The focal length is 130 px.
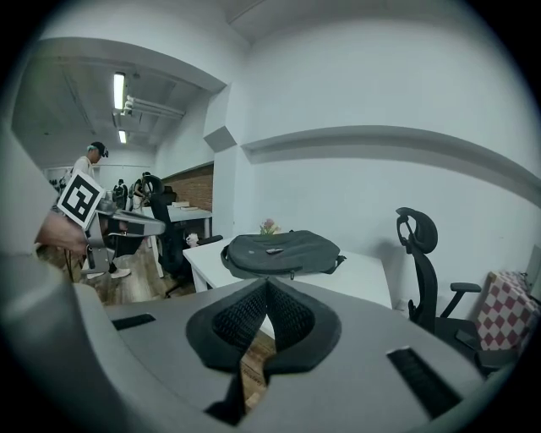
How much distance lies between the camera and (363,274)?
42.5cm

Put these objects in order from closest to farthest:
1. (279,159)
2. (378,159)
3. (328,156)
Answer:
(378,159) → (328,156) → (279,159)

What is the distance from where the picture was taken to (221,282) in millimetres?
366

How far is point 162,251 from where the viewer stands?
2.860 feet

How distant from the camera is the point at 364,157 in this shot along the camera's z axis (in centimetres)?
68.8

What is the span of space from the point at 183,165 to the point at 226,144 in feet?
4.923

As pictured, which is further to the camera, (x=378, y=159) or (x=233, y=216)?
(x=233, y=216)

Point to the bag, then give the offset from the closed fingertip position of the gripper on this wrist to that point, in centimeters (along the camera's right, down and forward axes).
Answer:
(281, 252), offset (5.3, 10.3, 41.1)

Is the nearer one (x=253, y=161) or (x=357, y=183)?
(x=357, y=183)

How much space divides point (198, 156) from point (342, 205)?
1.965 m

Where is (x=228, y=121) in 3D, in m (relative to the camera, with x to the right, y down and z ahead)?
(-0.362, -0.821, 0.947)

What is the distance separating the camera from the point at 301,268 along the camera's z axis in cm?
39.2

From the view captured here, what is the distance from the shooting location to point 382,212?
0.661 metres

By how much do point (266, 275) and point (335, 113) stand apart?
0.945 meters

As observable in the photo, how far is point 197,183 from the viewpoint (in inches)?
76.87

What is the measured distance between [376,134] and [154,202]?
1.564 m

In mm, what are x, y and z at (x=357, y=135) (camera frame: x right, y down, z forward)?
(585, -532, 679)

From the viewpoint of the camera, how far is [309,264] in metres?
0.408
